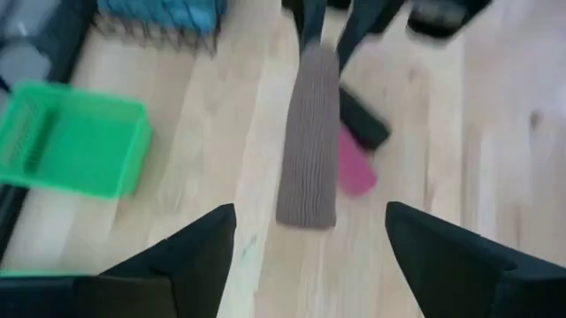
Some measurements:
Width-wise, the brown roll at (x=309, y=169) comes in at 2.8 cm.
